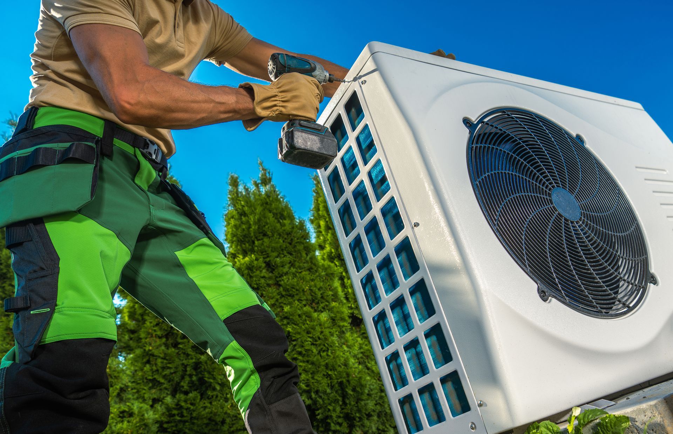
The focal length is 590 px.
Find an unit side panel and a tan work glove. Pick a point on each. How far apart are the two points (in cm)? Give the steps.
Unit side panel: pixel (394, 280), depth ≈ 131.0 cm
Tan work glove: pixel (285, 100), depth ≈ 107.6 cm
Gap in the image plane ≈ 41.8 cm
Depth gap = 131.0 - 107.6 = 23.4 cm
Total distance = √(gap in the image plane² + depth gap²) = √(41.8² + 23.4²) = 47.9 cm
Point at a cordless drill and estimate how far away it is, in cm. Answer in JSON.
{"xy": [299, 130], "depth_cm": 106.3}
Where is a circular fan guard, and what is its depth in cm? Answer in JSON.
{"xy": [558, 212], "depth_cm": 132.8}
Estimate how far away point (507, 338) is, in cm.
108.1
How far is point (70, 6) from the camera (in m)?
0.97
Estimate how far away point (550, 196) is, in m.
1.34
